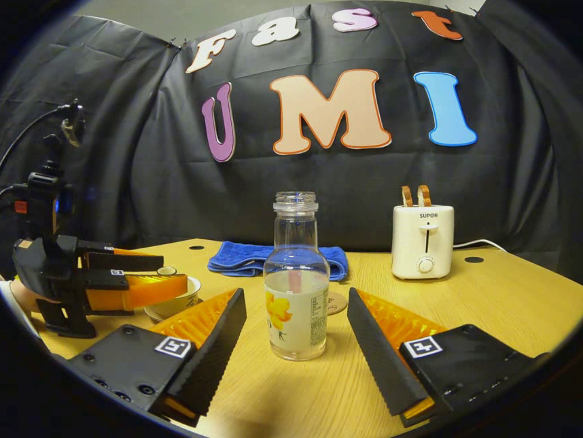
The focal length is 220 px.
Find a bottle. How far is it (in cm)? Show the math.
Position in the image: (295, 263)
Edges: (263, 276), (329, 276)
Size in pixels = 329 − 263 = 66 px
Actual size ≈ 5.3 cm
Depth = focal length × actual size / size in pixels = 220 × 5.3 / 66 = 17.7 cm
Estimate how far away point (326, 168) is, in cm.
64.8
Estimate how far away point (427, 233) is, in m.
0.35
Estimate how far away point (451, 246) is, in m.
0.34
